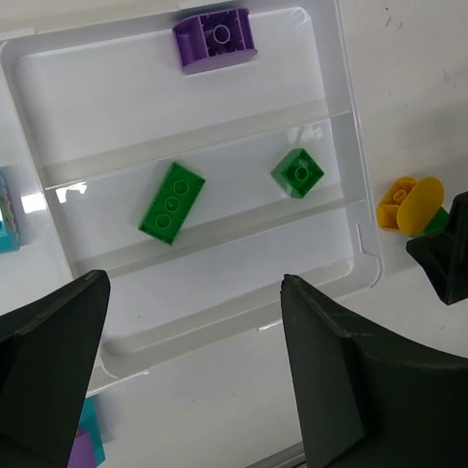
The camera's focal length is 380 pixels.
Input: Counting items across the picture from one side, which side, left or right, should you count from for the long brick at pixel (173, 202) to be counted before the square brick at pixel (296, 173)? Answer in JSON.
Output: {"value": "left"}
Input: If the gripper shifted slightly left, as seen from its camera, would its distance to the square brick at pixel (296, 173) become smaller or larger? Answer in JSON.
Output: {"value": "larger"}
